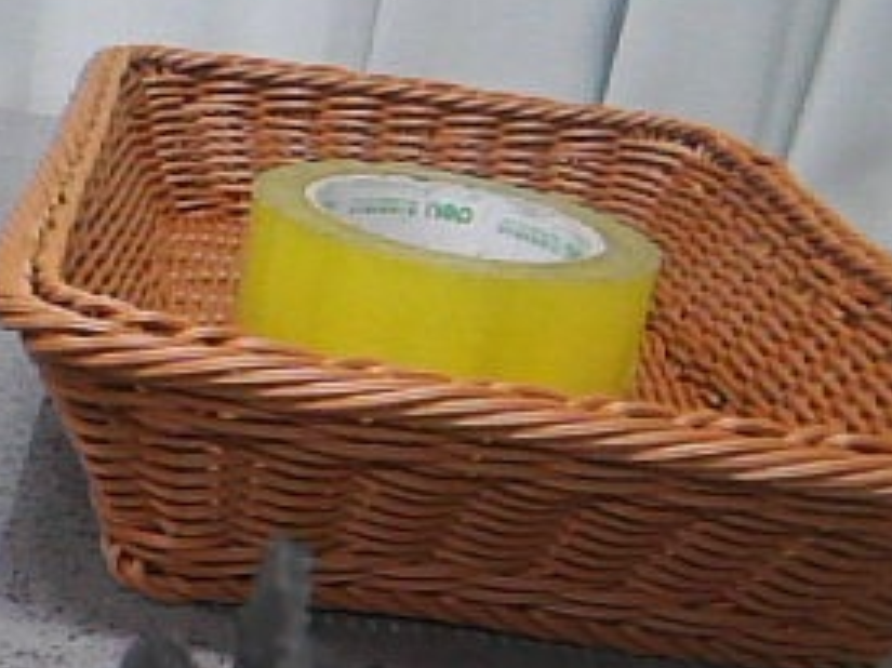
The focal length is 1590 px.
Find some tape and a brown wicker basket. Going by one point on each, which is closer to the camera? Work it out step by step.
Tape: pixel (407, 264), depth ≈ 38.5 cm
Brown wicker basket: pixel (838, 458), depth ≈ 29.4 cm
Comparison: 29.4 < 38.5
Answer: brown wicker basket
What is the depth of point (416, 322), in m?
0.387
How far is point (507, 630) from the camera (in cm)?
34.7
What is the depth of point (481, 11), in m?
0.754
